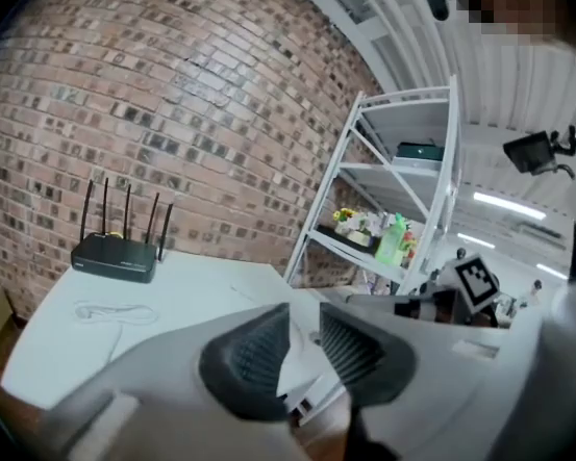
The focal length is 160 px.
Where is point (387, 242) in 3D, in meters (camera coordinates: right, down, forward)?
(0.435, 0.056, 0.608)

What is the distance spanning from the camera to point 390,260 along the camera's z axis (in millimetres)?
587

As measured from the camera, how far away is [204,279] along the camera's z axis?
1.665 feet

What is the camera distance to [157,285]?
369 millimetres

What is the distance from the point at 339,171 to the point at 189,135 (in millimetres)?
754

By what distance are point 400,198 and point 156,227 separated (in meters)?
1.28

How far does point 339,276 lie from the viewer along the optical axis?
1.31 metres

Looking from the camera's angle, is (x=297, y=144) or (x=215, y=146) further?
(x=297, y=144)

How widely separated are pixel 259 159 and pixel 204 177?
0.25 metres

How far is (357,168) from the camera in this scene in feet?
2.39

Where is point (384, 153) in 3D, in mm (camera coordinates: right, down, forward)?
(791, -637, 1075)

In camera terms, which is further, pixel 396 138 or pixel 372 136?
pixel 372 136

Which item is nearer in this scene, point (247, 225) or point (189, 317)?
point (189, 317)

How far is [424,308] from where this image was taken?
127 mm

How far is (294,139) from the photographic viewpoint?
703 mm

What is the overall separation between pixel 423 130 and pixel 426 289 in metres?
1.00

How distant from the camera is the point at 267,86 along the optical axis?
542 mm

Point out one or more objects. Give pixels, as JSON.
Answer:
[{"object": "black router", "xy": [115, 256]}]
